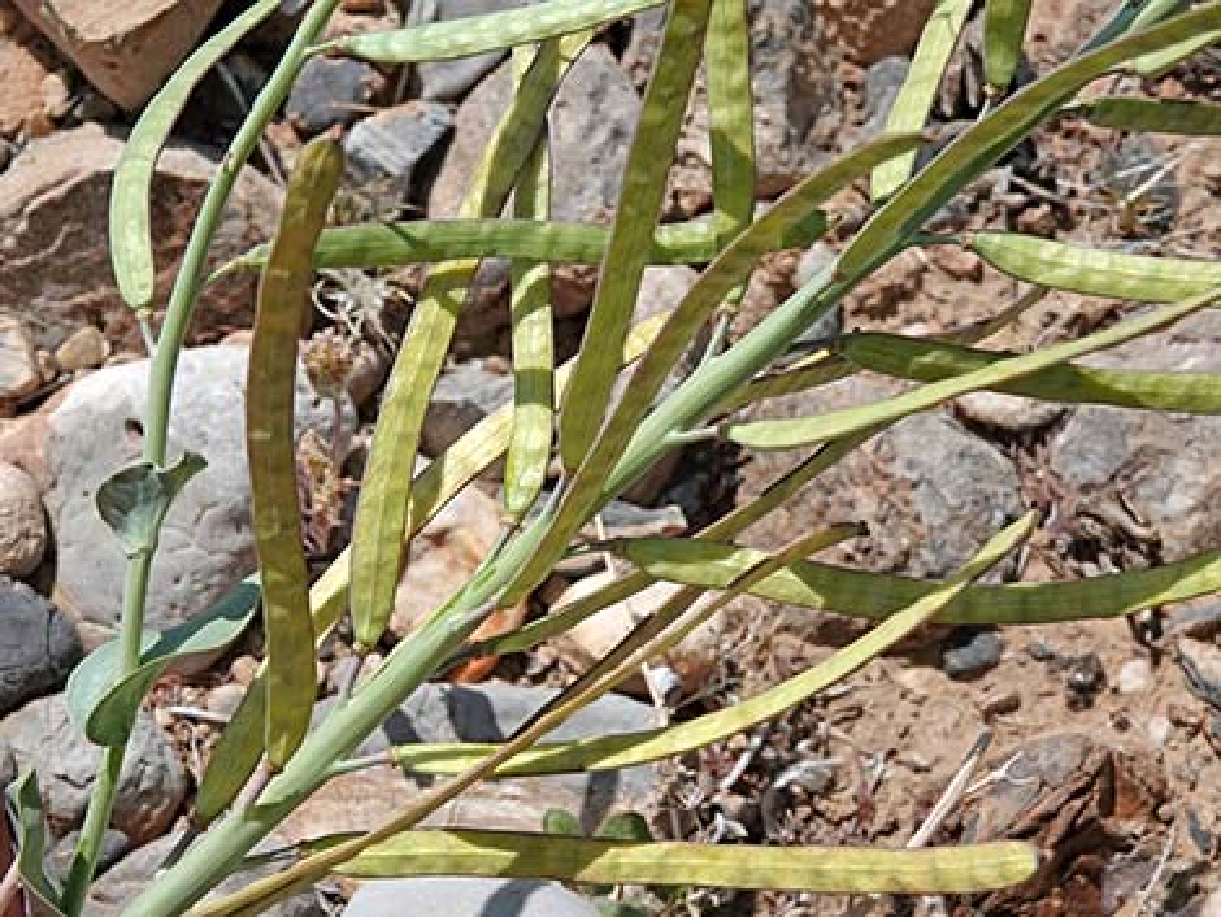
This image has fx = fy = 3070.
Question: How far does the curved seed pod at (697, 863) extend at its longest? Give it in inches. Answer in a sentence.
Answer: Tip to tip, the curved seed pod at (697, 863) measures about 2.7 in.

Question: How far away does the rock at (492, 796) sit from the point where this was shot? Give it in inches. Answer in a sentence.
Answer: From the lens, the rock at (492, 796) is about 16.5 in away.

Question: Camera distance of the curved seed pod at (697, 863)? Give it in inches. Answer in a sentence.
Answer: The range from the camera to the curved seed pod at (697, 863) is 11.8 in.

